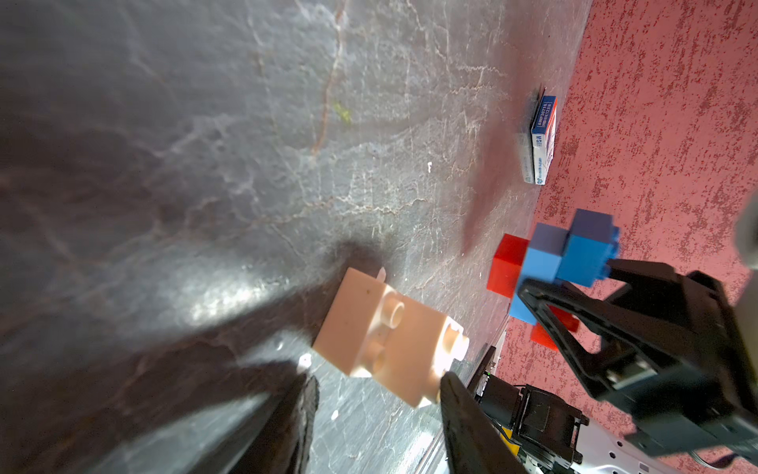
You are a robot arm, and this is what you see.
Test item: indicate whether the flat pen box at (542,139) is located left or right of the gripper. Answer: For the flat pen box at (542,139), it's right.
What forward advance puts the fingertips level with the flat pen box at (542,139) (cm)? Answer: It's 29.7 cm.
